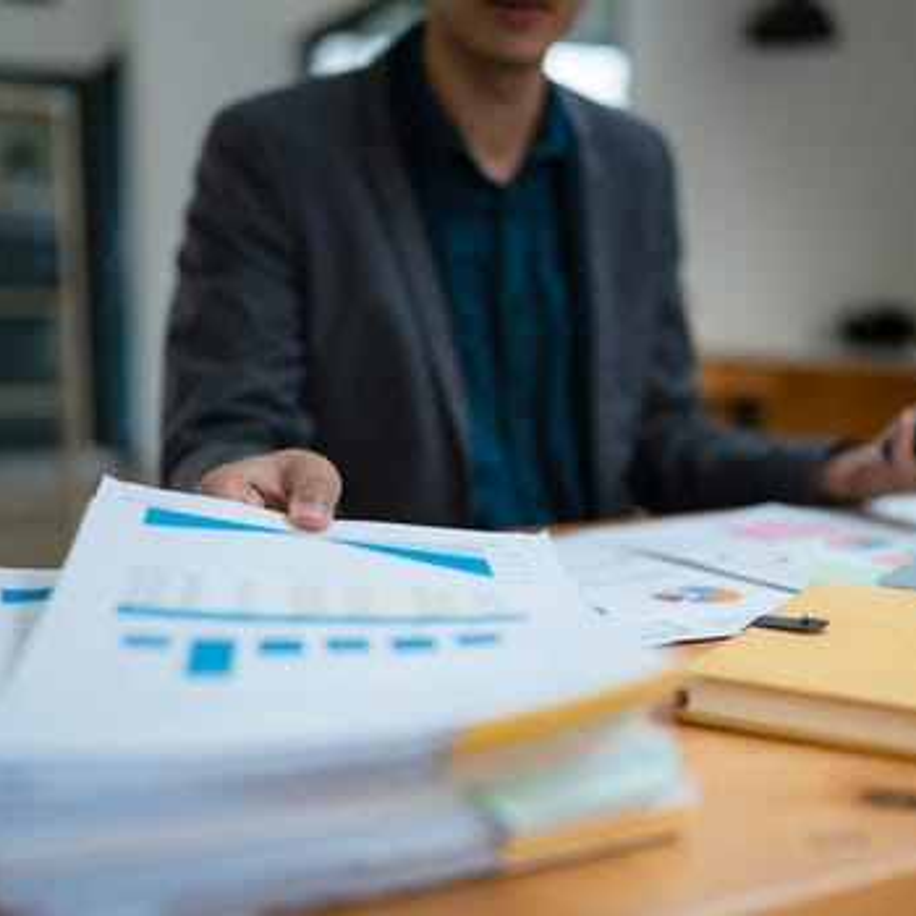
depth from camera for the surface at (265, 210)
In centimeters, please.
Around 132.4 centimeters.
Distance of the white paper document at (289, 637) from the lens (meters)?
Around 0.762 meters.
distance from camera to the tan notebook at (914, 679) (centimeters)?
Around 82.4 centimeters.
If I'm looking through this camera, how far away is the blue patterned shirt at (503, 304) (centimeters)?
Around 138.6 centimeters.
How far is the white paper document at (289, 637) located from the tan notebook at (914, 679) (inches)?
Around 11.0 inches.
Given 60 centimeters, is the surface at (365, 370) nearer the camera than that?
No.
